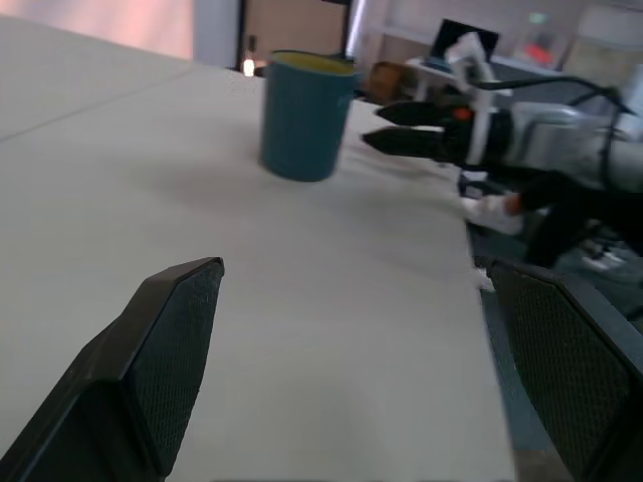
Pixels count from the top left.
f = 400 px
I wonder if the point at (164, 349) is further away from the camera than the point at (351, 78). Answer yes or no.
No
how far between the point at (271, 191) and the point at (405, 197)
[cm] A rough figure will do. Use a full sentence.
The Euclidean distance from the point at (271, 191) to the point at (405, 197) measures 13 centimetres.
the depth at the point at (559, 118) in cm? A rough figure will do. Use a full sentence.
The distance between the lens and the point at (559, 118) is 35 centimetres.
Which one is less deep in the scene, the point at (308, 170) or the point at (605, 468)? Use a full sentence.
Out of the point at (308, 170) and the point at (605, 468), closest to the camera is the point at (605, 468).
How far away from the viewer does the point at (405, 197) sit in cm? A rough figure will do. Use a full sentence.
The distance from the camera to the point at (405, 197) comes out to 38 centimetres.
Guess how far the point at (271, 191) is from the lens. [cm] A rough figure will do. Use a full sentence.
The point at (271, 191) appears at a camera distance of 34 centimetres.
